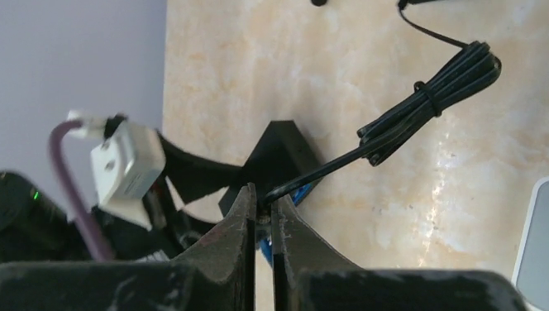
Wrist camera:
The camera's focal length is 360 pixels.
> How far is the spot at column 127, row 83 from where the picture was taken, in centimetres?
71.4
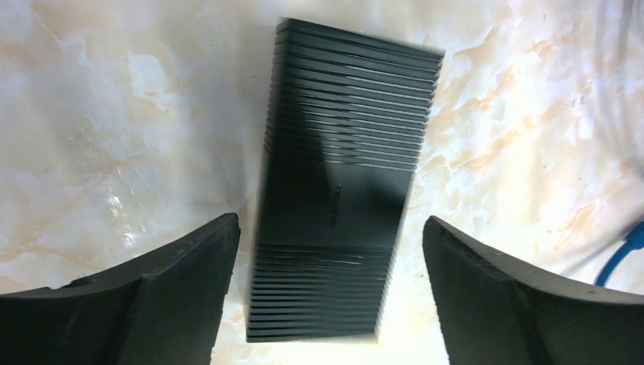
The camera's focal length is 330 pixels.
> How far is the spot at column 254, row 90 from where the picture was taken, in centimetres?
14.5
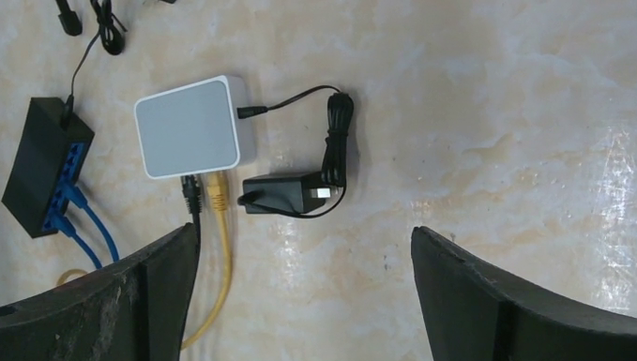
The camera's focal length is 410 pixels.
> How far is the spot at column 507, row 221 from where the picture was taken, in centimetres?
25.1
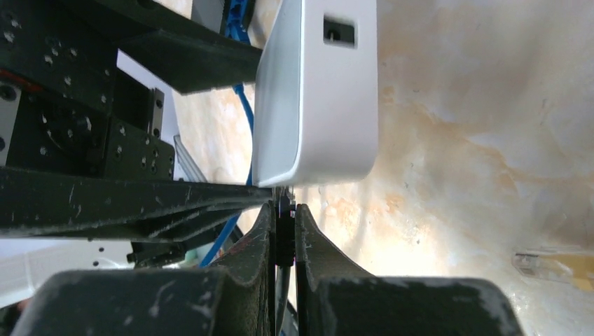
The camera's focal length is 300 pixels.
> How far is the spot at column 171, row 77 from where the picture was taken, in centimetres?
18.2
